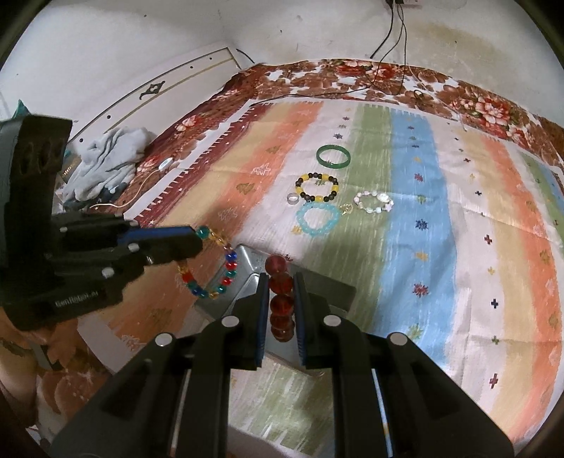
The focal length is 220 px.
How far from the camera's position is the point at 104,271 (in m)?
0.079

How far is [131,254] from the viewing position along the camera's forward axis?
100 millimetres

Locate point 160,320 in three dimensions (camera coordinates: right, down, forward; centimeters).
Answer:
(-18.0, 13.7, 26.1)

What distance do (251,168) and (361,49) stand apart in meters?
0.896

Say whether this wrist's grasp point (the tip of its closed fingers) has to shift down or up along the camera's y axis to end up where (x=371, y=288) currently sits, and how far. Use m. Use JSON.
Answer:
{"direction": "down", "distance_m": 0.040}

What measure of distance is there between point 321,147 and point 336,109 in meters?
0.235

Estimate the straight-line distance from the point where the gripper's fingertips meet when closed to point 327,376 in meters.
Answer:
0.149

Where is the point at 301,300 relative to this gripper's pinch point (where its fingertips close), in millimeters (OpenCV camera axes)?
(8, -3, -34)

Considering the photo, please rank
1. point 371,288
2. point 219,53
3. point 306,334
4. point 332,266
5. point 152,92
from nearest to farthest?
point 306,334
point 371,288
point 332,266
point 152,92
point 219,53

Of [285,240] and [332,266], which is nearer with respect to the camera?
[332,266]

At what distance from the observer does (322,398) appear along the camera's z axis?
176 mm

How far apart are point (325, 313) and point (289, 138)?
1.614 feet

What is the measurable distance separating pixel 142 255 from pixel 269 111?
2.217 ft

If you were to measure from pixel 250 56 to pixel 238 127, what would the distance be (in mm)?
800

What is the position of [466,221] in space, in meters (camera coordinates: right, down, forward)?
(0.316, -0.012, 0.272)

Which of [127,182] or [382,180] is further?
[127,182]

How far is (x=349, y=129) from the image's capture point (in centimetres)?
49.7

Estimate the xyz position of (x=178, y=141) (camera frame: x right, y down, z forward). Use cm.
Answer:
(-35.0, -29.3, 63.2)

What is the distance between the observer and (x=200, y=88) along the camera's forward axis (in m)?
0.864

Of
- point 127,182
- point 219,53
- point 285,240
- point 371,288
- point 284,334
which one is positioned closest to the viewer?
point 284,334

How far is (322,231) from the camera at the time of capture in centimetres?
32.1

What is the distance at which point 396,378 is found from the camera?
0.049 metres

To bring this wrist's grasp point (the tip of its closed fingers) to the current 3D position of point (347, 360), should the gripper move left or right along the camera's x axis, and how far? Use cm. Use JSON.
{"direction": "right", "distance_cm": 2.0}

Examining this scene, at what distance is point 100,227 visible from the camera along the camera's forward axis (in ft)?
0.379

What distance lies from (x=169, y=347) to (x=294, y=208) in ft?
1.034

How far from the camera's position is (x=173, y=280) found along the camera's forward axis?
0.300 m
